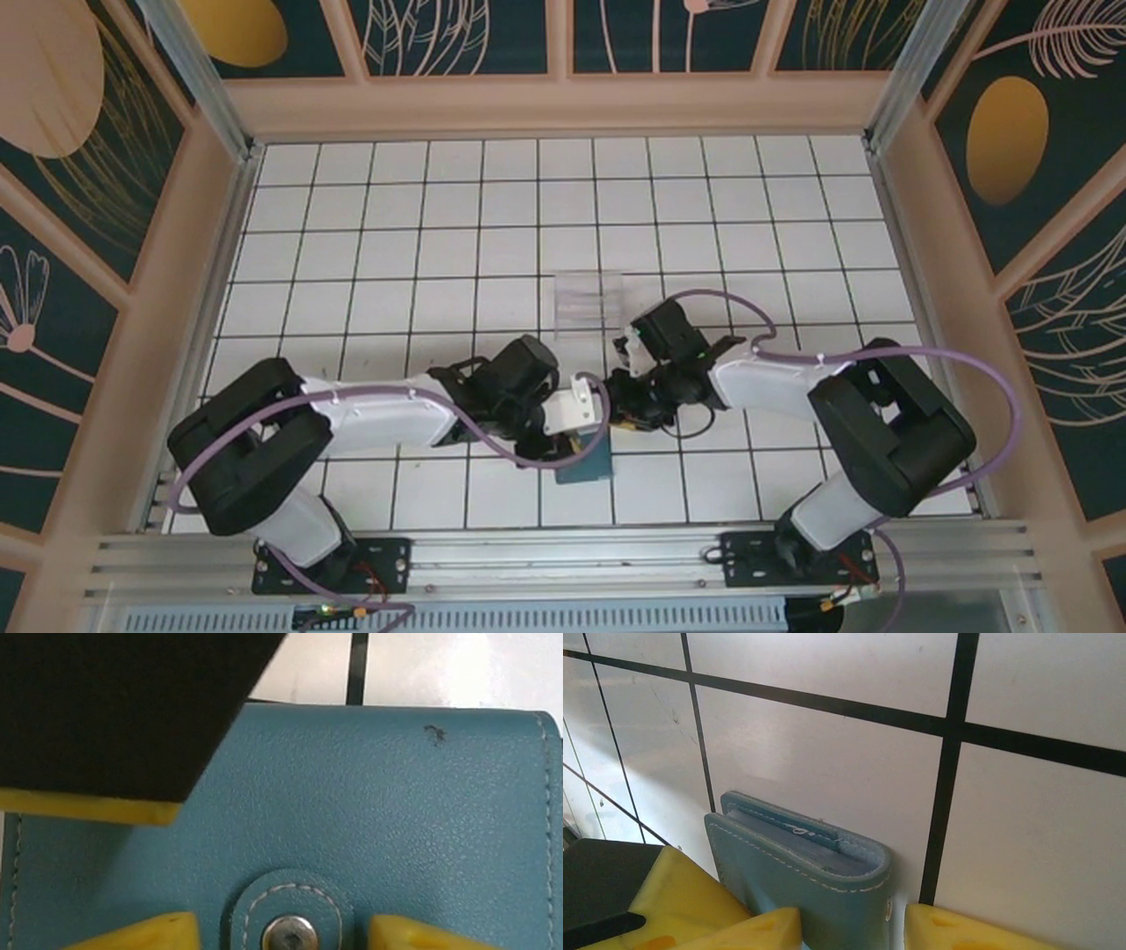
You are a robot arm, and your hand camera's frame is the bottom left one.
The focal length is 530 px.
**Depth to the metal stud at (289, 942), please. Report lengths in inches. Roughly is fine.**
Roughly 4 in.

